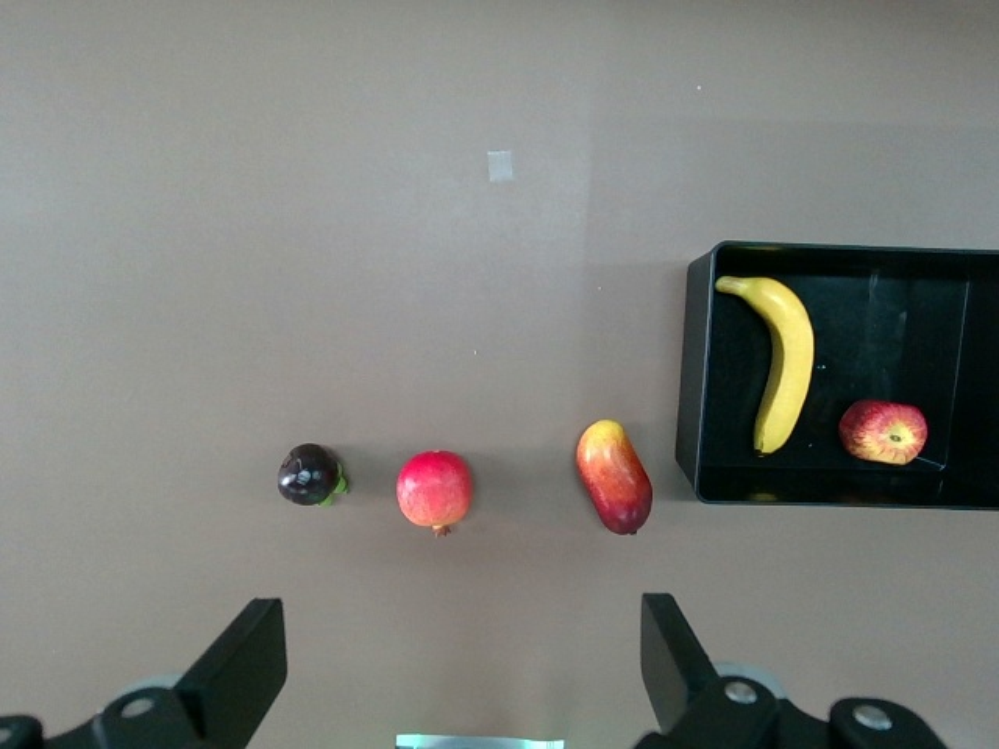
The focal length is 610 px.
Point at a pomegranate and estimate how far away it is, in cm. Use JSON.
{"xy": [434, 479], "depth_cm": 59.8}
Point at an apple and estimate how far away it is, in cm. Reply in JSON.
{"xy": [879, 429], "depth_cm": 58.9}
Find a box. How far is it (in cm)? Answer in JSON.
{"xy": [903, 315], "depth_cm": 64.0}
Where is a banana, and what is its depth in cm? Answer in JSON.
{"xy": [771, 300], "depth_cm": 60.2}
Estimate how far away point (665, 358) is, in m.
0.644
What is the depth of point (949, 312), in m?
0.639
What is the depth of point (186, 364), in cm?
64.0
